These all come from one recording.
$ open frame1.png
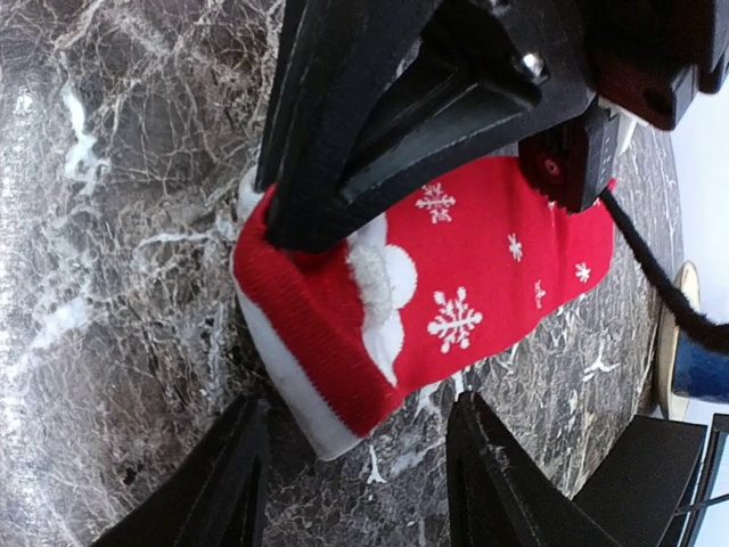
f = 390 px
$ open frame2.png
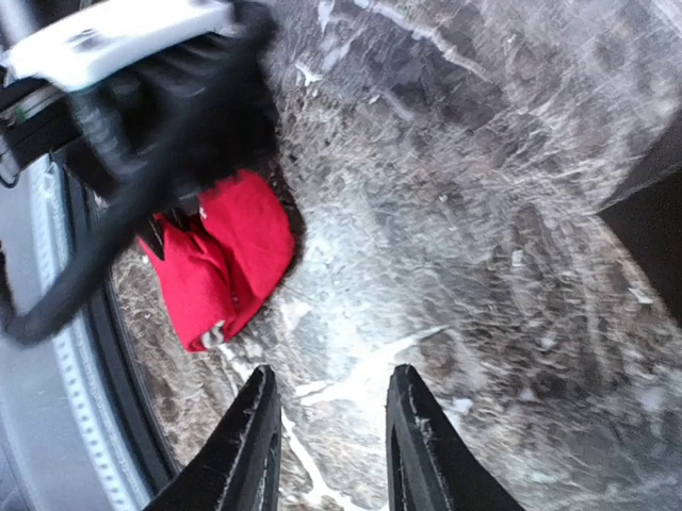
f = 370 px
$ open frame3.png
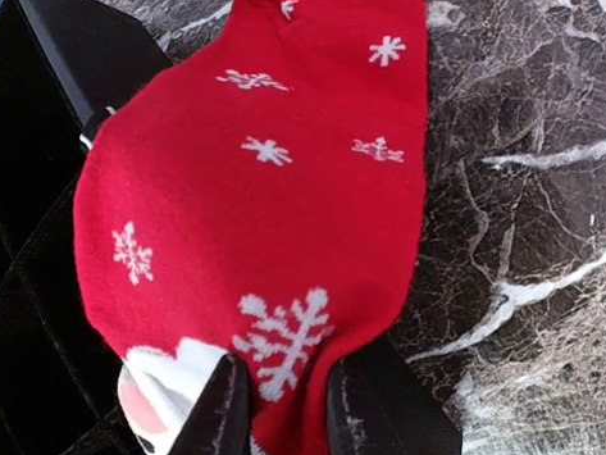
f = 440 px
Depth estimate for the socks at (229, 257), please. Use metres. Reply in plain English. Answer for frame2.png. The camera is 0.157 m from the socks at (229, 257).
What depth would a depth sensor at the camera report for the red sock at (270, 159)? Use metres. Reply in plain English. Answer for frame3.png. The red sock at (270, 159) sits about 0.101 m away.
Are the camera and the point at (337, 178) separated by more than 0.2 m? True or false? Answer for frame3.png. False
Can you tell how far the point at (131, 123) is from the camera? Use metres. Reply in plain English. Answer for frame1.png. 0.089 m from the camera.
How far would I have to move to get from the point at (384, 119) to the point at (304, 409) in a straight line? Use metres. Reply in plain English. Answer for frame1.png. Somewhere around 0.073 m.
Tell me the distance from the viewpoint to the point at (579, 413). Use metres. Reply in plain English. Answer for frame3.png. 0.129 m from the camera.
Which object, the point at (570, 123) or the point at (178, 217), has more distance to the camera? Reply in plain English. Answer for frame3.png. The point at (570, 123).
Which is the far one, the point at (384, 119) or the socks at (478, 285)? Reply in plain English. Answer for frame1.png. The more distant is the socks at (478, 285).
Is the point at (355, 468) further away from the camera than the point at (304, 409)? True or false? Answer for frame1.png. True
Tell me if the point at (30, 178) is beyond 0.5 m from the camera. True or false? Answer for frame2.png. False
